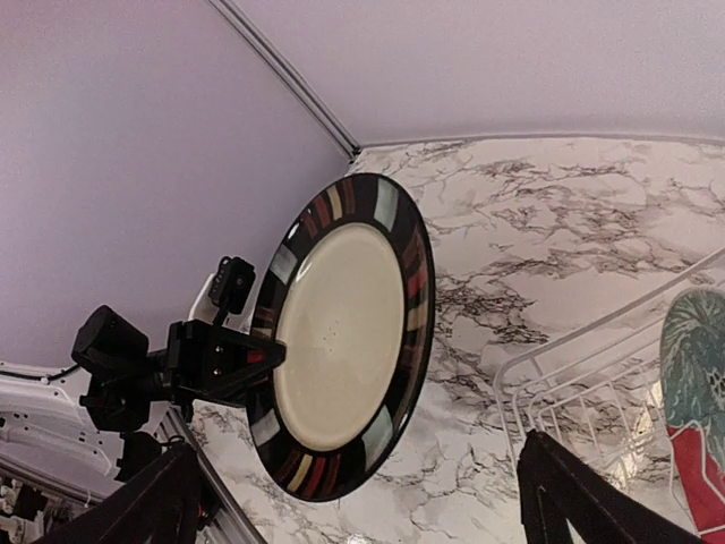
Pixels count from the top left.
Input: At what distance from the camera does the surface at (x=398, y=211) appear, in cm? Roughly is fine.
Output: 22 centimeters
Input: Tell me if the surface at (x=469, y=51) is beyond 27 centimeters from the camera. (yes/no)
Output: Yes
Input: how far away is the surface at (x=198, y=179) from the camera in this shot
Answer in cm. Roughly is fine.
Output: 72 centimeters
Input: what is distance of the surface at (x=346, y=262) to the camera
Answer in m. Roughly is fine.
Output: 0.27 meters
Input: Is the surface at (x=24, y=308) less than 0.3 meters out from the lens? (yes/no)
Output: No
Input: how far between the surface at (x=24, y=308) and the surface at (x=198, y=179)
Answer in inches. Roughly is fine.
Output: 17 inches
